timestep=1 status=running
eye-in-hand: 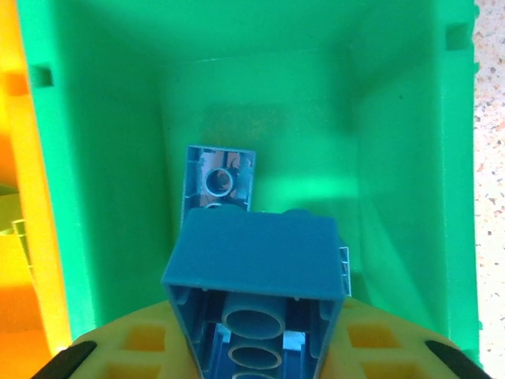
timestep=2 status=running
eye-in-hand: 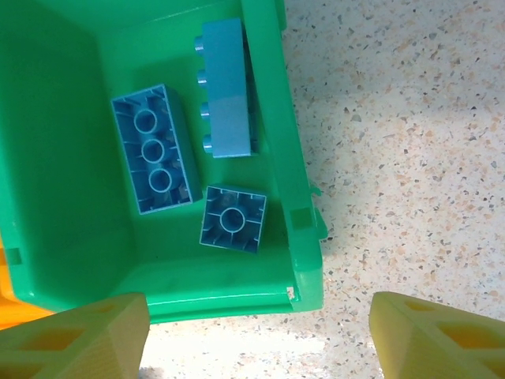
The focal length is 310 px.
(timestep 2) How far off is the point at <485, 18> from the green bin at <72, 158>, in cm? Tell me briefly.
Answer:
Looks like 21.7 centimeters.
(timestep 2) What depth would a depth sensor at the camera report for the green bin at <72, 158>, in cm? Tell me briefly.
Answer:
Close to 15.0 centimeters.
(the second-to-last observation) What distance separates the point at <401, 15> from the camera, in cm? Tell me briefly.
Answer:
Looks like 9.6 centimeters.
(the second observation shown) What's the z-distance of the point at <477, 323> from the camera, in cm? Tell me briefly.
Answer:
Approximately 6.9 centimeters.
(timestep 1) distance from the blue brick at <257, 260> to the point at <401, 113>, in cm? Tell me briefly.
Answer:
~7.7 centimeters
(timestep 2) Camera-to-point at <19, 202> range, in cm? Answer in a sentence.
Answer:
I'd say 12.0 centimeters.
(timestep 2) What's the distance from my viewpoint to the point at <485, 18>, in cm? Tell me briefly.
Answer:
Around 15.4 centimeters.
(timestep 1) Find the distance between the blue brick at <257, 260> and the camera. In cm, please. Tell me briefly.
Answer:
5.9 centimeters.
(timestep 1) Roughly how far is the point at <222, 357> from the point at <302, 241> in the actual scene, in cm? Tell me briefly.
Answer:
Roughly 4.7 centimeters.
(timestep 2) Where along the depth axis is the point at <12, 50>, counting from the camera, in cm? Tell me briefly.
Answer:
Estimated at 12.8 centimeters.
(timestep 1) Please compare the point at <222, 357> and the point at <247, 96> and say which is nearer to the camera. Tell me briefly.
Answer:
Closer: the point at <222, 357>
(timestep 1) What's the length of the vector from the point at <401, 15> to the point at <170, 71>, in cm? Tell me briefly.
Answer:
Around 10.6 centimeters.
